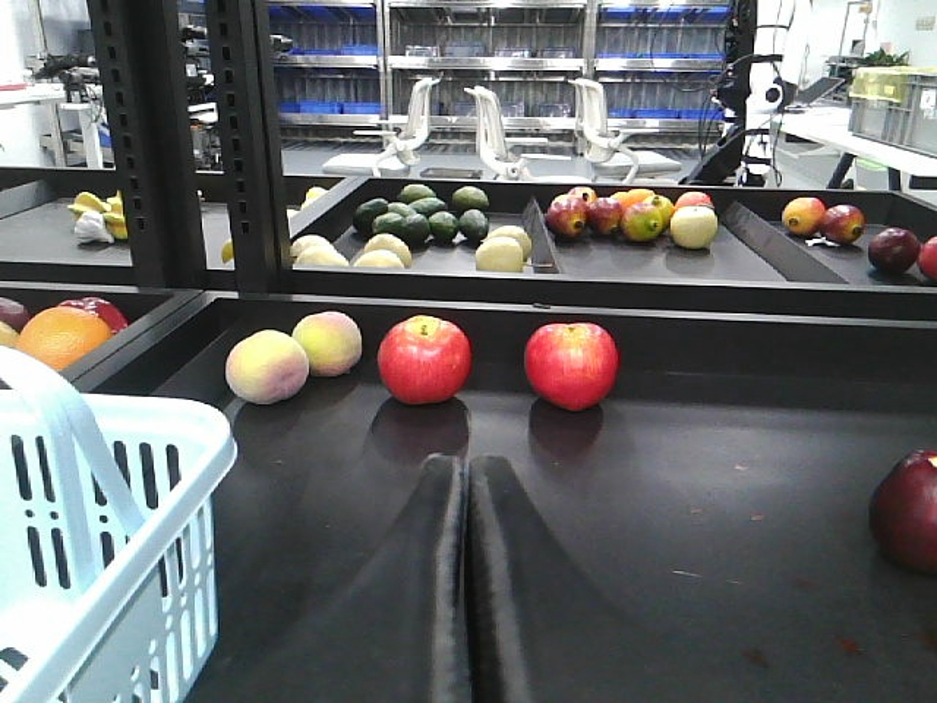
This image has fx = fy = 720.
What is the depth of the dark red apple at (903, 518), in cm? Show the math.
True span ≈ 7.4 cm
Opposite edges: (903, 459), (903, 564)
Apparent span = 564 - 459 = 105 px
Distance from the camera = focal length × true span / apparent span = 720 × 7.4 / 105 = 50.7 cm
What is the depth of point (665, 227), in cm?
143.9
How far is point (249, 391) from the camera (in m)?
0.731
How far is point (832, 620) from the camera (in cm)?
48.0
